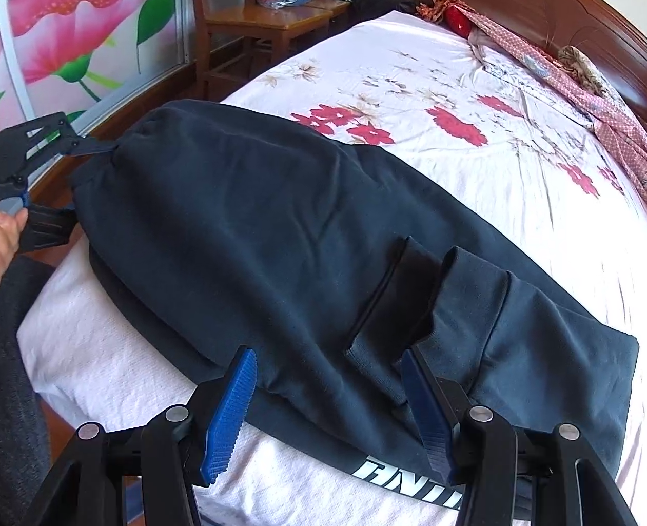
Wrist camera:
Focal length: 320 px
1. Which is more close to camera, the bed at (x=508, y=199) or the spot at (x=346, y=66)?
bed at (x=508, y=199)
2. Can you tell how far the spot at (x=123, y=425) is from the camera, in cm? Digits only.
16.8
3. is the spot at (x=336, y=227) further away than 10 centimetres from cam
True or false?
true
